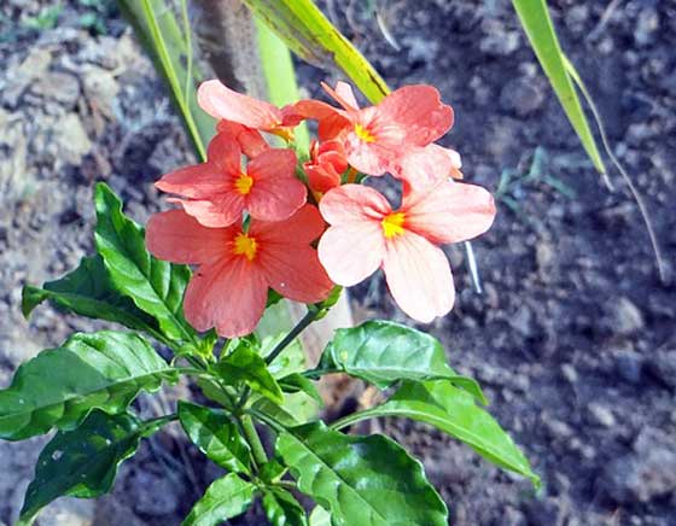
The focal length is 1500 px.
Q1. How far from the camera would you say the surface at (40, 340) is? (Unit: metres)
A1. about 0.60 metres

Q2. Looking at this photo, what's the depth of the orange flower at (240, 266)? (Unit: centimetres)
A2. about 34 centimetres

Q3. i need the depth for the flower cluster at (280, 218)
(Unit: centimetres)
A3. about 33 centimetres

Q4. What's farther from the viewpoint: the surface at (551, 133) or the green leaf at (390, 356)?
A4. the surface at (551, 133)

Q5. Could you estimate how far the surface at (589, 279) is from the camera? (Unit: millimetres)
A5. about 580 millimetres

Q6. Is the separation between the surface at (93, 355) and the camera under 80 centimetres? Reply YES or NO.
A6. YES

